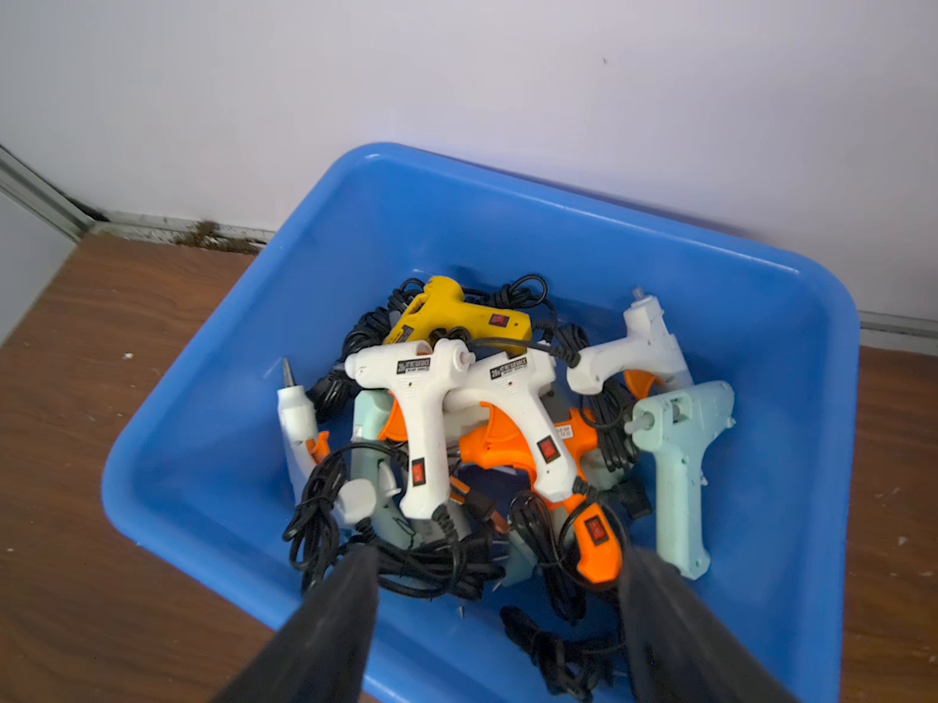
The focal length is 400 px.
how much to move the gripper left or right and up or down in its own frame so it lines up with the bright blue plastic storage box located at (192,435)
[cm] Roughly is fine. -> 21 cm to the left / 8 cm down
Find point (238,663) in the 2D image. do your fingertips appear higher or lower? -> higher
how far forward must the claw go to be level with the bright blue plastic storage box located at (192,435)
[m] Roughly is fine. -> ~0.16 m
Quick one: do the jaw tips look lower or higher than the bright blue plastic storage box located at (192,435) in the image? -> lower
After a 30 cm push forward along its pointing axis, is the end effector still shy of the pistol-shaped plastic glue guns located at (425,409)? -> no
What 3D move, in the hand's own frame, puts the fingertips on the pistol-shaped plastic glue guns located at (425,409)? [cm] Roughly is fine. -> 4 cm to the left / 6 cm down / 15 cm forward
